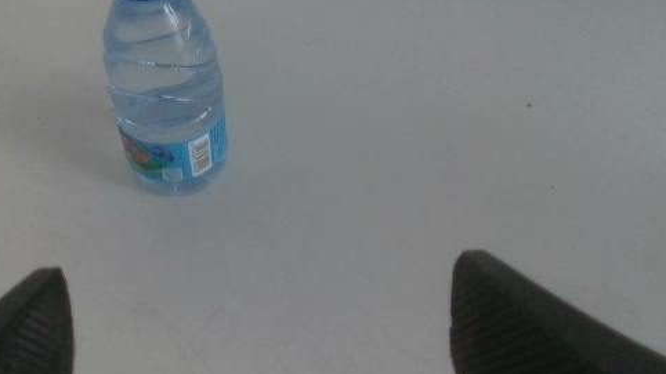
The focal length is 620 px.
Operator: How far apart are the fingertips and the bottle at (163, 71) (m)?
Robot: 0.207 metres
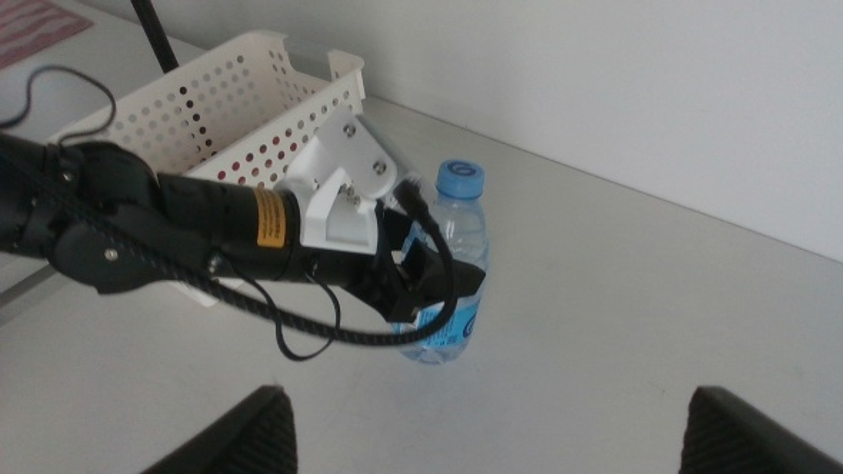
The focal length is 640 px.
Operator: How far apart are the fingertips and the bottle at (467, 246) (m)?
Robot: 0.328 metres
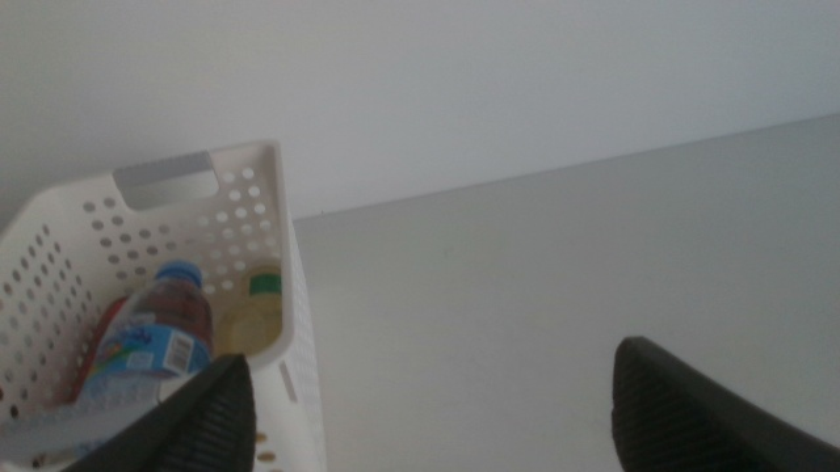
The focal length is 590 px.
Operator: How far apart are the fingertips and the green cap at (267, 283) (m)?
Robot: 0.358 metres
